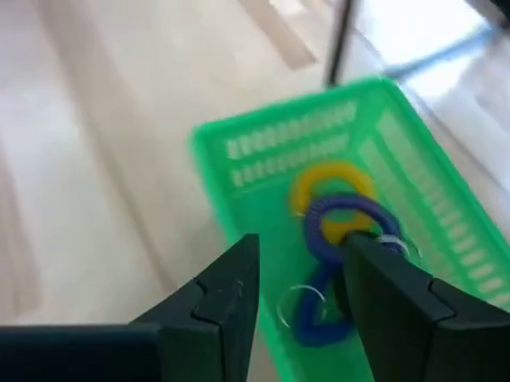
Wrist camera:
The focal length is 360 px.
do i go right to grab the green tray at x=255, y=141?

no

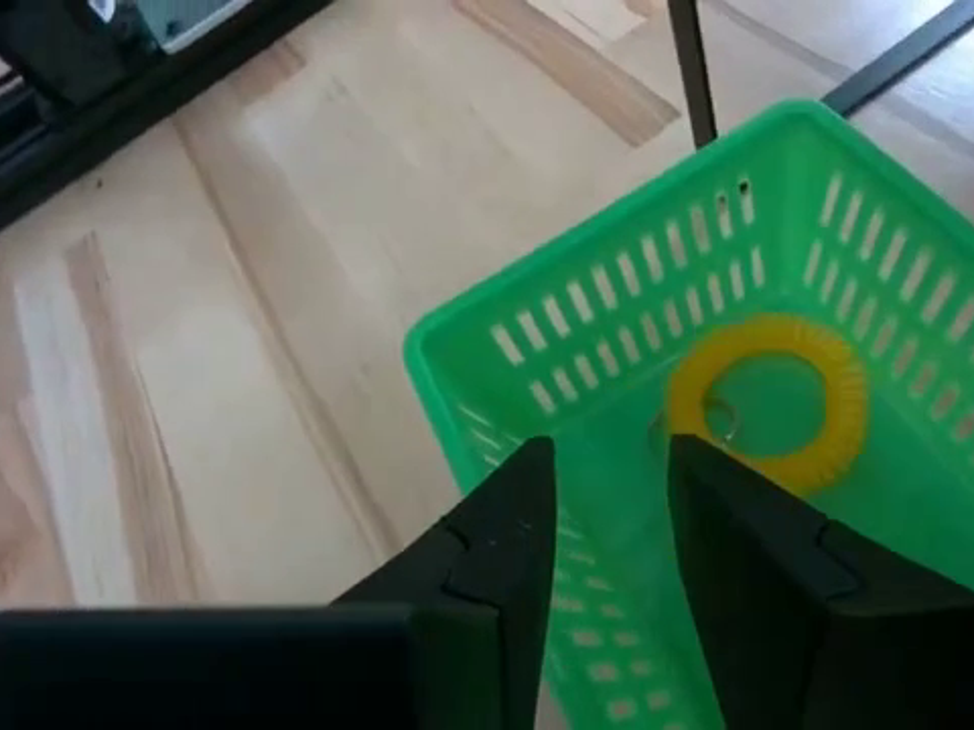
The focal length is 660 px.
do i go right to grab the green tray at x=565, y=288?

no

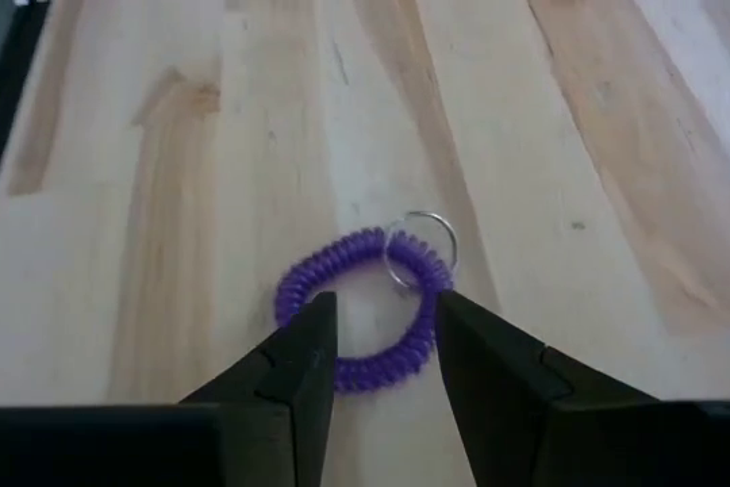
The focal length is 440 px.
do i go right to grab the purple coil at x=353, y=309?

no

